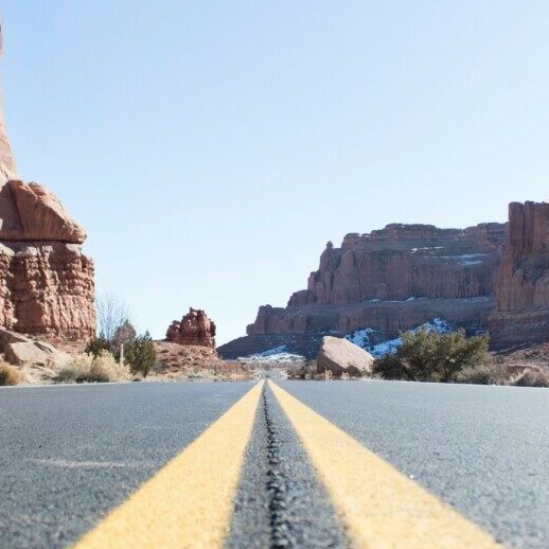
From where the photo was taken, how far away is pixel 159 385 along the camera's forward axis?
14.4 meters

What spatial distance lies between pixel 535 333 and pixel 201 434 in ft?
262

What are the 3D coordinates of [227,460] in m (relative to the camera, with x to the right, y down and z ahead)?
(-0.18, 0.73, 2.62)

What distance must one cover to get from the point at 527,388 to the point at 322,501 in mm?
10725

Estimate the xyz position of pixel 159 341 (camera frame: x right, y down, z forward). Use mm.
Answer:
(-9959, 5855, 58414)

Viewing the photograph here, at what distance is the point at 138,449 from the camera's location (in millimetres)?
3042

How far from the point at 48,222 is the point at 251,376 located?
2005cm

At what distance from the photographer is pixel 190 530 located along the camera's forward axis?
1464 mm

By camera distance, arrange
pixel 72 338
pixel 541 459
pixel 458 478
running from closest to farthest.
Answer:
pixel 458 478 → pixel 541 459 → pixel 72 338

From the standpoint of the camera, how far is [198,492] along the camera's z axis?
6.34 feet

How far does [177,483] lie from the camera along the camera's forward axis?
2092mm

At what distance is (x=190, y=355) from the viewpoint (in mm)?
49458

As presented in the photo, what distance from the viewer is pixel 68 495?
75.3 inches

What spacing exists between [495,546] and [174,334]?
62.7 meters

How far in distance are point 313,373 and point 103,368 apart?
1305 cm

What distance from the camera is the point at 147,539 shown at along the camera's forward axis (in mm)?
1375

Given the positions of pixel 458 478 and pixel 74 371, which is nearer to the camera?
pixel 458 478

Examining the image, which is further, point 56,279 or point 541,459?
point 56,279

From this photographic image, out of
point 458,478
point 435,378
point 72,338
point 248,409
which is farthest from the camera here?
point 72,338

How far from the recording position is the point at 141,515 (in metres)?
1.62

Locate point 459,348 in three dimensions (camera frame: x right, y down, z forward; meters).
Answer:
(6.16, 2.46, 22.52)

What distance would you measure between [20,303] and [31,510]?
2857 cm

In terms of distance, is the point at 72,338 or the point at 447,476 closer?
the point at 447,476
